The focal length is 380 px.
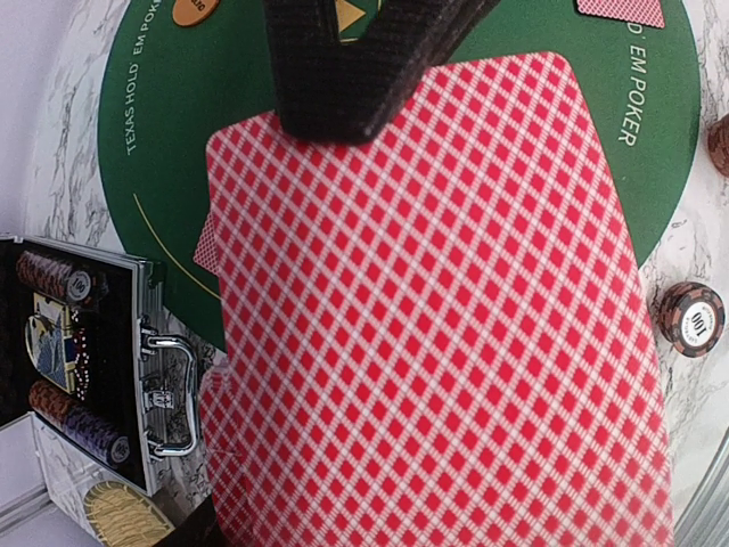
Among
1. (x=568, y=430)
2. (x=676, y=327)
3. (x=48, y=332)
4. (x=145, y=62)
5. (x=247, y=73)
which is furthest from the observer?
(x=48, y=332)

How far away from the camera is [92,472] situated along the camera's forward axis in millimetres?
331

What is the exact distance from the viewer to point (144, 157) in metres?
0.262

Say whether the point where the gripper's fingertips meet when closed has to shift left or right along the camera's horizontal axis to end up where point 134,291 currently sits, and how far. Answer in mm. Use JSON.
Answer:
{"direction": "left", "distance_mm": 167}

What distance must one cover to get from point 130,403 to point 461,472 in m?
0.300

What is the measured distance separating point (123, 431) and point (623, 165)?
0.432 m

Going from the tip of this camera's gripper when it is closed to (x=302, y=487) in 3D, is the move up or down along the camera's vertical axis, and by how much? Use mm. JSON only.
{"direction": "up", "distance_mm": 20}

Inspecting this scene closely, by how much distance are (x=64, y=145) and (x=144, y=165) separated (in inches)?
5.80

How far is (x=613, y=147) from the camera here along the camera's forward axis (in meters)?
0.185

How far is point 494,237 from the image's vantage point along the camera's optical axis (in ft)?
0.170

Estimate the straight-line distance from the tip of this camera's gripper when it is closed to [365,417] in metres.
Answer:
0.053

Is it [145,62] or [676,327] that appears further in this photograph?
[145,62]

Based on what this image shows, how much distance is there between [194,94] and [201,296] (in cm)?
15.3

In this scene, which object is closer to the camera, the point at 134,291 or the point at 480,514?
the point at 480,514

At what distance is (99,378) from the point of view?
28.6 centimetres

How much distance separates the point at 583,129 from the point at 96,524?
1.714ft

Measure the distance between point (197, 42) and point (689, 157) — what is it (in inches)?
14.09

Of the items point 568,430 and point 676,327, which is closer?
point 568,430

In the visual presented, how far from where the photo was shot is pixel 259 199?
0.197 feet

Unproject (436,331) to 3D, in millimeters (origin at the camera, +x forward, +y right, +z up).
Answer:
(51, 9, -7)

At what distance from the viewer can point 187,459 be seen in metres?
0.285

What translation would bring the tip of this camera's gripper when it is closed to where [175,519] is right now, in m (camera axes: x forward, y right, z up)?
(0.208, -0.198, -0.185)

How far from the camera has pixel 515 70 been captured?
0.051m

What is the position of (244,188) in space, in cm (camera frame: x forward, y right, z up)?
(6.1, -2.1, 1.6)

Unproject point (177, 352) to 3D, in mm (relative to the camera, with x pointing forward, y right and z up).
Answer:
(272, -153, -56)

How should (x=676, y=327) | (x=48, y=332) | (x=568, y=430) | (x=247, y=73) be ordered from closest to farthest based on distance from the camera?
(x=568, y=430)
(x=676, y=327)
(x=247, y=73)
(x=48, y=332)

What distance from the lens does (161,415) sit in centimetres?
27.5
